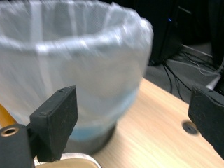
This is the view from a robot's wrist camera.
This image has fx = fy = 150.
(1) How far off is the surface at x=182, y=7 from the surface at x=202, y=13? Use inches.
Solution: ~24in
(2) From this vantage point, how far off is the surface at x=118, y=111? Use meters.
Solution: ~0.25m
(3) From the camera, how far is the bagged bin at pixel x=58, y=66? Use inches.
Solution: ~6in
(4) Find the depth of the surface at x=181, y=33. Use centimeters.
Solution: ~189cm
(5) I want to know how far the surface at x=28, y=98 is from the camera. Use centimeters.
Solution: ~19cm
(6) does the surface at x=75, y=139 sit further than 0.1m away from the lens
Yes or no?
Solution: yes
